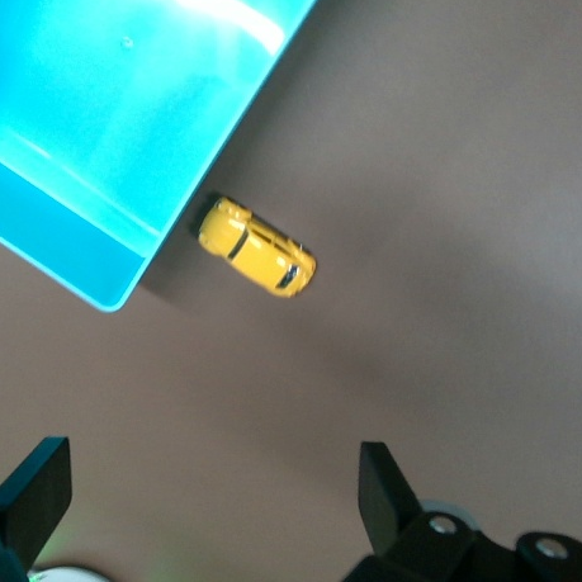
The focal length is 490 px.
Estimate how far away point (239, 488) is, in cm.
53.7
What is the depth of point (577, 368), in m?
0.447
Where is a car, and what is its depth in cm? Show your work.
Location: (274, 261)
Opposite edges: (205, 215), (308, 283)
Size in the image = √((308 - 205)² + (283 - 215)²) = 123 px
Actual size ≈ 10.7 cm
Distance = focal length · actual size / size in the image = 490 · 10.7 / 123 = 42.6 cm
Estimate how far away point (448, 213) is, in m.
0.416
